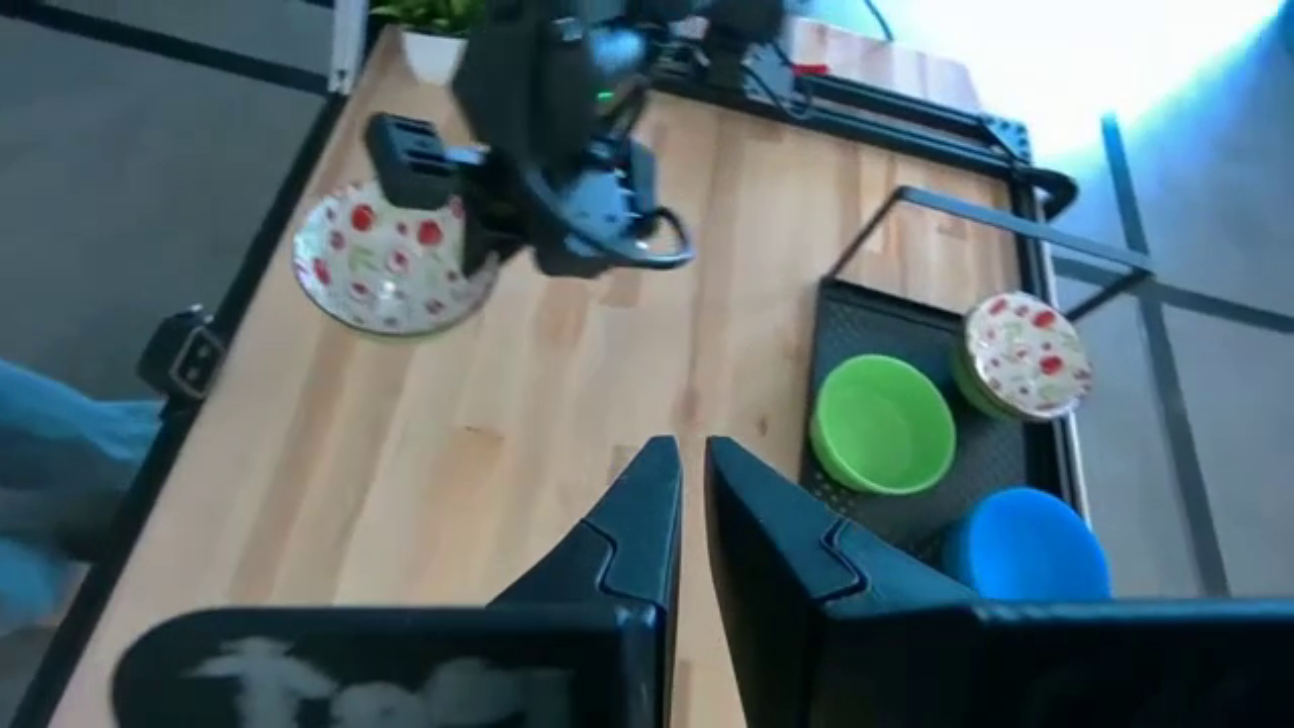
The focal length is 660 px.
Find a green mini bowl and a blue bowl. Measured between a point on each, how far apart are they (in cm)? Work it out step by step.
Green mini bowl: at (882, 433), depth ≈ 58.7 cm
Blue bowl: at (1022, 549), depth ≈ 55.4 cm
Gap in the image plane ≈ 14.3 cm
Depth gap = 58.7 − 55.4 = 3.3 cm
Straight-line distance = √(gap in the image plane² + depth gap²) = √(14.3² + 3.3²) = 14.7 cm
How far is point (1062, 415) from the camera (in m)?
0.566
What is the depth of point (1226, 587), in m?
1.556
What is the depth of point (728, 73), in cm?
72.9
